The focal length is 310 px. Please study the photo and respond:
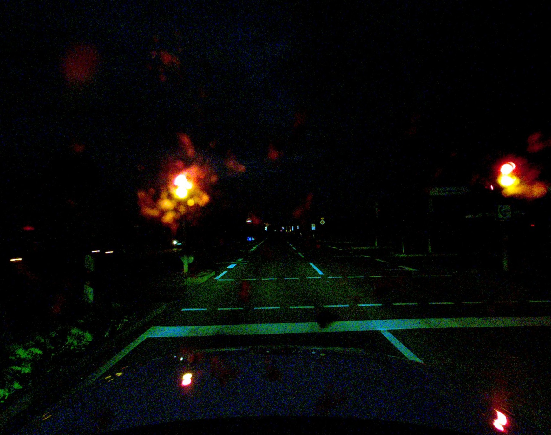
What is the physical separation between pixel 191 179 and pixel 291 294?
19.4 ft

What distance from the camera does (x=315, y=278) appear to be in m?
9.58

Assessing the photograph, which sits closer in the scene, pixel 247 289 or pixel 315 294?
pixel 315 294

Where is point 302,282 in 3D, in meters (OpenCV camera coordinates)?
(0.79, 1.89, 9.05)

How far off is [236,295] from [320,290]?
212 centimetres

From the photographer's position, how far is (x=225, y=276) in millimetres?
10405

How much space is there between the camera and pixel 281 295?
24.1 feet

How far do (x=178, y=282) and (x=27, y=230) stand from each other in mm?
6874

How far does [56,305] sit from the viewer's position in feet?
12.7

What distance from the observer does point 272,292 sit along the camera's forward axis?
294 inches

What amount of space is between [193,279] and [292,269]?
13.8ft

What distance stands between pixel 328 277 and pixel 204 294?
4140 mm

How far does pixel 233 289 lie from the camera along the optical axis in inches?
313

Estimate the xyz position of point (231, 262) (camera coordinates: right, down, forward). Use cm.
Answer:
(-224, 224, 1544)

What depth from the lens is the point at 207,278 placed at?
980cm

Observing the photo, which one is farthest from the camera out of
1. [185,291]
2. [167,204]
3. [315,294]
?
[167,204]

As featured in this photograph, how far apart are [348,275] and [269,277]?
8.59 feet

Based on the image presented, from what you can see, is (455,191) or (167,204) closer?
(167,204)

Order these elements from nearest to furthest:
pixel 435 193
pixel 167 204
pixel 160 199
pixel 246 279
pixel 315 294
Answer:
pixel 315 294
pixel 246 279
pixel 167 204
pixel 435 193
pixel 160 199

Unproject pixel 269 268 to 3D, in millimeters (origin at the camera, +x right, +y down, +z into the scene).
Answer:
(-251, 2064, 12466)

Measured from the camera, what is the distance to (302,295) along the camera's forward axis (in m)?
7.15

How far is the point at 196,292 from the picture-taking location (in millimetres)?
7716

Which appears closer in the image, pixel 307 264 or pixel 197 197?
pixel 197 197
